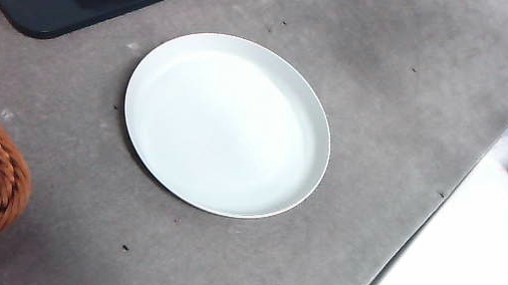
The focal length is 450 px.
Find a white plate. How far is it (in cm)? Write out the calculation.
Position in the image: (227, 124)
Edge pixels: (138, 66), (316, 185)
Size in pixels = sqrt((316 - 138)^2 + (185 - 66)^2) = 214 px
True size ≈ 18.8 cm
Depth = focal length * true size / size in pixels = 450 * 18.8 / 214 = 39.5 cm
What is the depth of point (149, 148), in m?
0.376
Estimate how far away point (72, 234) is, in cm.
33.3
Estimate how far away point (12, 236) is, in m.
0.318
